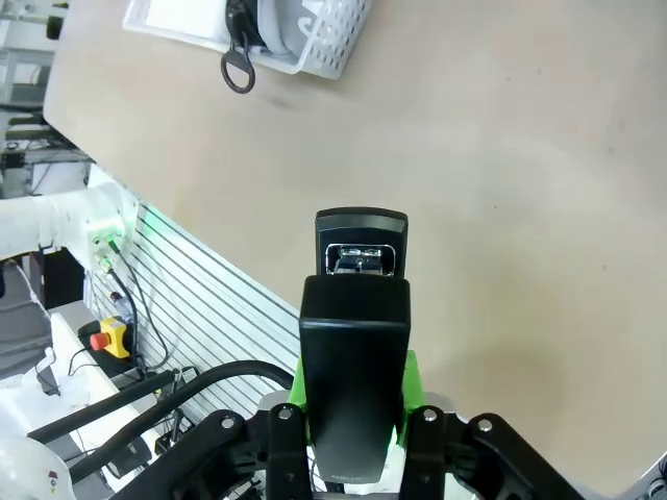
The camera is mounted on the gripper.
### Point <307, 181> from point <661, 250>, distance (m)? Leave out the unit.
0.314

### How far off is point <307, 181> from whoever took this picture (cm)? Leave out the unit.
34.6

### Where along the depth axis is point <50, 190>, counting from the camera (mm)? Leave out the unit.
1791

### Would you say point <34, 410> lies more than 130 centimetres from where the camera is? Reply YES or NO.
NO.

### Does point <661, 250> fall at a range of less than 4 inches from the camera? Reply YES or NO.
NO.

